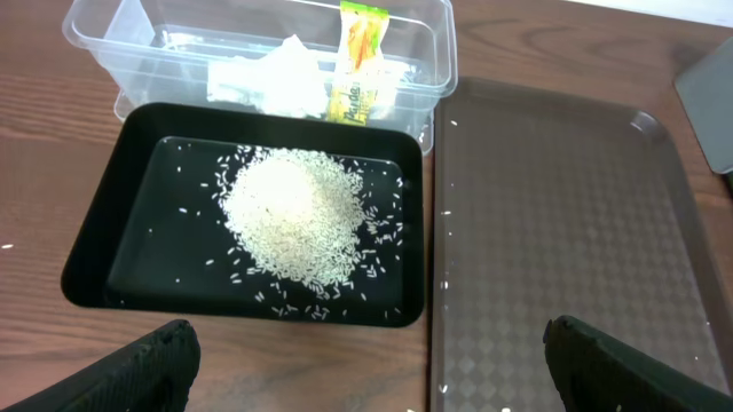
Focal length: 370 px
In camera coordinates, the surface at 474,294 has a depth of 34.7 cm.
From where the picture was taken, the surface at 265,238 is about 34.0 cm away.
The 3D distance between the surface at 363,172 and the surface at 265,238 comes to 12.0 cm.
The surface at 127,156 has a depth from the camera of 32.7 cm.
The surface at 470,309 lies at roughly 34.1 cm from the camera.
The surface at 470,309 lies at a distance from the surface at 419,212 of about 10.0 cm.
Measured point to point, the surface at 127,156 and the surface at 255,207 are 11.9 cm apart.
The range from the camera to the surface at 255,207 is 35.1 cm.
